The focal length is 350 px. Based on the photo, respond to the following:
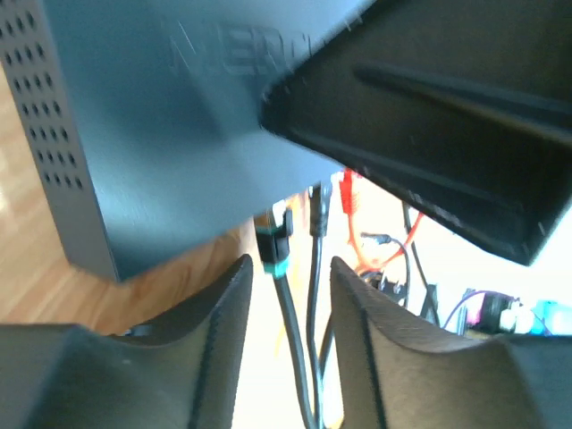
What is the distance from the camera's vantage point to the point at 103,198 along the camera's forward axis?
7.2cm

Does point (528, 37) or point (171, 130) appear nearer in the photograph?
point (528, 37)

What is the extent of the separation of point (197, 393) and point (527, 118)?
0.08m

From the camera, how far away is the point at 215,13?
89 mm

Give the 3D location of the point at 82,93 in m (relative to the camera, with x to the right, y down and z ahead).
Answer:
(-0.040, -0.024, 0.066)

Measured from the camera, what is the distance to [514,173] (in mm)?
68

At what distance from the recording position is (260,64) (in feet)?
0.34

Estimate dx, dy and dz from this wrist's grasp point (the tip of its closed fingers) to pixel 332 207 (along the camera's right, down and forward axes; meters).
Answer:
(0.025, -0.026, 0.063)

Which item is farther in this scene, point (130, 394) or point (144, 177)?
point (144, 177)

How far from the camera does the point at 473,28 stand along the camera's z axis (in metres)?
0.07

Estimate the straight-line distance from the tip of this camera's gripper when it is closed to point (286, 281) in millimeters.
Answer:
8

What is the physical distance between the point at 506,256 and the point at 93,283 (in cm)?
10.3

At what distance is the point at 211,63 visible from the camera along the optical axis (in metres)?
0.09

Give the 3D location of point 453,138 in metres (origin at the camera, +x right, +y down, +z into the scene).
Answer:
(0.034, -0.017, 0.074)

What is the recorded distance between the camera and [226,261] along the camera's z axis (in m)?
0.14

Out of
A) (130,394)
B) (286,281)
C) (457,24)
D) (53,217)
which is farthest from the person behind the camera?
(286,281)

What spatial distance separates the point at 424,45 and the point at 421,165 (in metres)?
0.03

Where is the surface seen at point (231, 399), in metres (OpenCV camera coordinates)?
(-0.017, 0.052, 0.098)

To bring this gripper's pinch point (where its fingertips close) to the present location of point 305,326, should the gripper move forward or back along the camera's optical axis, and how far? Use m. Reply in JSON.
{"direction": "forward", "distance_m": 0.057}

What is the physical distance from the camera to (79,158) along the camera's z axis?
69mm

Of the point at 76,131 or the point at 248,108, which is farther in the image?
the point at 248,108

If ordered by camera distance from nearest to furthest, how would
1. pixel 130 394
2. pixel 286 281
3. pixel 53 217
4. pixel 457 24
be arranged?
pixel 130 394 → pixel 457 24 → pixel 53 217 → pixel 286 281

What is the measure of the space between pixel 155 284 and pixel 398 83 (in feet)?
0.31

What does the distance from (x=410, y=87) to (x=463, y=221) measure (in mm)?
30

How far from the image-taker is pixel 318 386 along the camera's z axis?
20.7cm

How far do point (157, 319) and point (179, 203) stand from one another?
0.093 feet

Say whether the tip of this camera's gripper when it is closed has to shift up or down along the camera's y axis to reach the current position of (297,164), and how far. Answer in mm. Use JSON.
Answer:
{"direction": "up", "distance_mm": 40}
